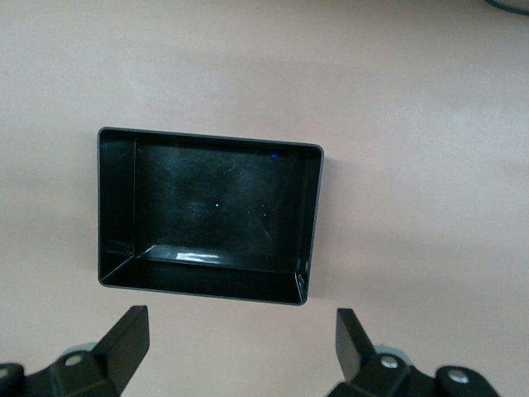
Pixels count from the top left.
Relative to the gripper, the box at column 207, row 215 is on the left.
The camera sees the box at a depth of 0.57 metres.
